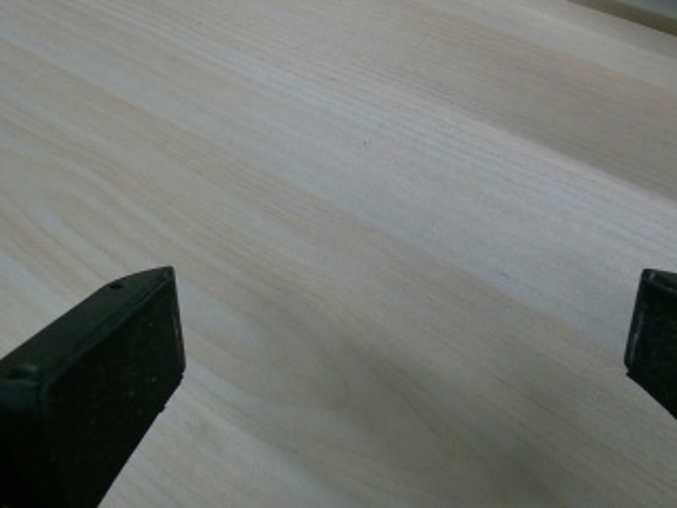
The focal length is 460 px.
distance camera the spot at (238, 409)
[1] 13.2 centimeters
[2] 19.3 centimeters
[1] 13.2 centimeters
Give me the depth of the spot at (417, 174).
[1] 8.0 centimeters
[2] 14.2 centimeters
[2] 14.2 centimeters
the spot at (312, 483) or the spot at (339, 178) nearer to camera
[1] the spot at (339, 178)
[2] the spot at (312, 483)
[2] the spot at (312, 483)
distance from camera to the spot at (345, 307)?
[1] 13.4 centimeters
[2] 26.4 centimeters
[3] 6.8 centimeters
[1] 13.4 centimeters
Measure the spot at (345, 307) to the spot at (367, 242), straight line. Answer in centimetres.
2.1 centimeters
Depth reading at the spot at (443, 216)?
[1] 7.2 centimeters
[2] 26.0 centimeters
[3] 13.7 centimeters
[3] 13.7 centimeters
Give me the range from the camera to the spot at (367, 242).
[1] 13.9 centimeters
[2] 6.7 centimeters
[1] 13.9 centimeters
